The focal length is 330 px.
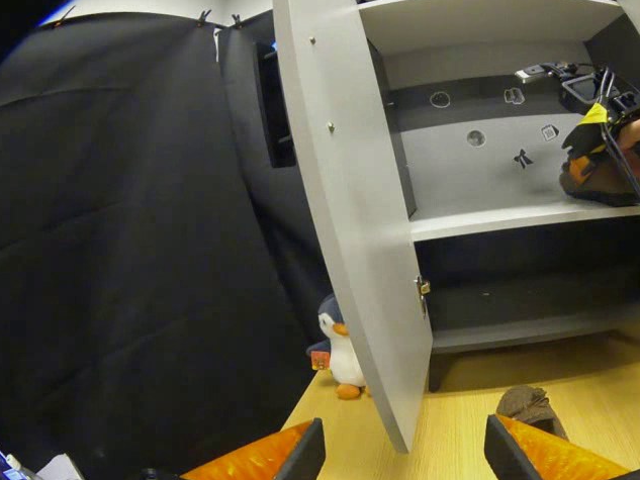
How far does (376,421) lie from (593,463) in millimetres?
461

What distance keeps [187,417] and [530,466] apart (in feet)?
3.235

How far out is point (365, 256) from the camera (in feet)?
0.882

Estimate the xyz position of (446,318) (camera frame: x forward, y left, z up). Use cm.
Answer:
(49.9, -21.1, -15.1)

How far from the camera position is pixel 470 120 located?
618mm

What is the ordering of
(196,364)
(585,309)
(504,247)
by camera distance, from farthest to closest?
1. (196,364)
2. (504,247)
3. (585,309)

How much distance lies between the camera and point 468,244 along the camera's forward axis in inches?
25.02

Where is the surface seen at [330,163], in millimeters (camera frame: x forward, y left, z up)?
(237, -5, 65)

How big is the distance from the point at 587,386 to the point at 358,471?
39.1cm

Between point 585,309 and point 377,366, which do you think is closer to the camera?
point 377,366

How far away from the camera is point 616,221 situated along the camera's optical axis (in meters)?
0.483

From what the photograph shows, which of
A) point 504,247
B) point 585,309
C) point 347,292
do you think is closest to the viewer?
point 347,292

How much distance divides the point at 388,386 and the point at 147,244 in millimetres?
799

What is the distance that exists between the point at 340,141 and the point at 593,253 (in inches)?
25.10

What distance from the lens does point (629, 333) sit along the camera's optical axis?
1.243 feet

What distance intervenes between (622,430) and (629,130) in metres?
0.443

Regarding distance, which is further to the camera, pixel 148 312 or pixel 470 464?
pixel 148 312

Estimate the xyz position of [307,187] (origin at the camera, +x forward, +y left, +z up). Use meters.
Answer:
(0.222, 0.010, 0.041)

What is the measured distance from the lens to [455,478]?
273 millimetres

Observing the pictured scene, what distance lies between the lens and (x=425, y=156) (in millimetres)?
669

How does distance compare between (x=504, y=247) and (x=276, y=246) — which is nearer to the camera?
(x=504, y=247)

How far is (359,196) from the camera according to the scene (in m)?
0.281

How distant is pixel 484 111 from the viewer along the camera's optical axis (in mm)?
602
